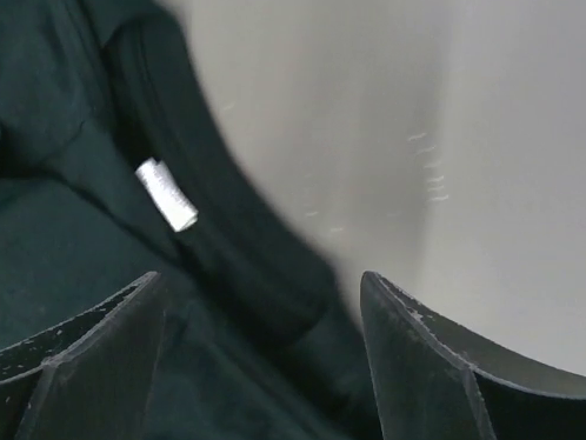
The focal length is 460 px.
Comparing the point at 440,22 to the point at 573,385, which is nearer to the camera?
the point at 573,385

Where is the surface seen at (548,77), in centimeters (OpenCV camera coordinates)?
(9.2, -5.2, 16.8)

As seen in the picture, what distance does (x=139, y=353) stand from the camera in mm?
113

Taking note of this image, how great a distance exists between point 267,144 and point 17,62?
4.38 inches

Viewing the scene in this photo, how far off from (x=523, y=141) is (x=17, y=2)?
8.19 inches

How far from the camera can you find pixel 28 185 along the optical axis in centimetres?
19.8

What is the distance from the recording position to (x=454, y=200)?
0.18m

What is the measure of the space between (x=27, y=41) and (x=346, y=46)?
0.13 m

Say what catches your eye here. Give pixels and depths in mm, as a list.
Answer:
- small white label (166,192): 193 mm
- ribbed collar (227,248): 196 mm

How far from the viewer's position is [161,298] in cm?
14.0

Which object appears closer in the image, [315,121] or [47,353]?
[47,353]

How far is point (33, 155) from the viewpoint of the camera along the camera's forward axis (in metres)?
0.20

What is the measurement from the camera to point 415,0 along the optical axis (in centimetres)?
16.9

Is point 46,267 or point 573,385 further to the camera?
point 46,267

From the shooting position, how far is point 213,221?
195mm

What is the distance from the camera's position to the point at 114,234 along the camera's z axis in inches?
7.75

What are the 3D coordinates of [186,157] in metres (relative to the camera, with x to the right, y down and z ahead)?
(-0.045, -0.026, 0.192)

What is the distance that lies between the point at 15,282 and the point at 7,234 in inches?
0.91
